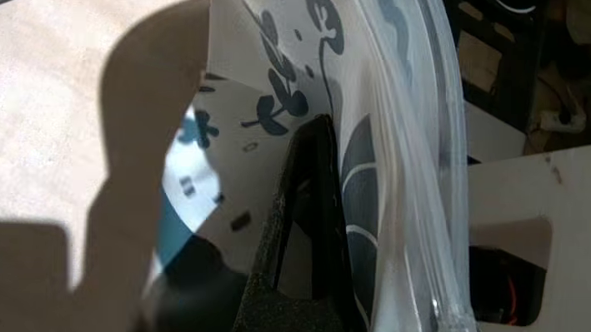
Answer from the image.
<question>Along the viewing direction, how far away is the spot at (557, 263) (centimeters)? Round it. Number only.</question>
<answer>28</answer>
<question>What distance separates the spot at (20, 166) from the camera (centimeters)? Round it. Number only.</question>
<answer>24</answer>
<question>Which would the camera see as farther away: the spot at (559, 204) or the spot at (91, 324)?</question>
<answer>spot at (559, 204)</answer>
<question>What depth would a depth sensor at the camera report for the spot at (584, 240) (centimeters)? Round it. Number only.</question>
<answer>27</answer>
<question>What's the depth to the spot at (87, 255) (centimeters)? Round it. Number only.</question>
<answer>25</answer>
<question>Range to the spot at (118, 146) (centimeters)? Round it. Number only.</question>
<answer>27</answer>
